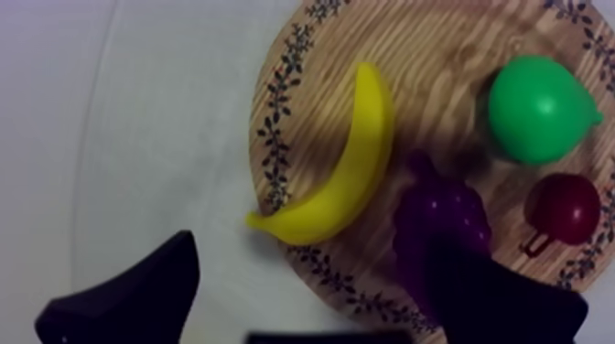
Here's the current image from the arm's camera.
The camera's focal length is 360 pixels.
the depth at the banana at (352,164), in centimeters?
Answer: It's 24.3 centimeters away.
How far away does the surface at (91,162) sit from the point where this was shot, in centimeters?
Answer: 37.7 centimeters from the camera.
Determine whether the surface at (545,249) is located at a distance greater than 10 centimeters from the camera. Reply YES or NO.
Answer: YES
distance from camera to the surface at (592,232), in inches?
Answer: Looks like 7.3 inches.
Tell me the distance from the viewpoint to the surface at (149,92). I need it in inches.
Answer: About 13.2 inches from the camera.
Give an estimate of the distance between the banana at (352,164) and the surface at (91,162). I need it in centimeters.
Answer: About 32.4 centimeters.
